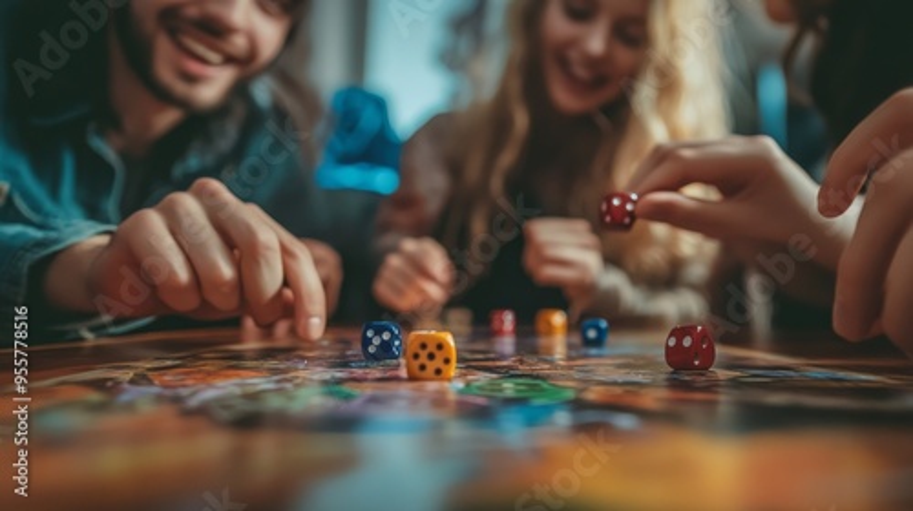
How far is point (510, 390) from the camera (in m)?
0.256
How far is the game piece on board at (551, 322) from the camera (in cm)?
54.4
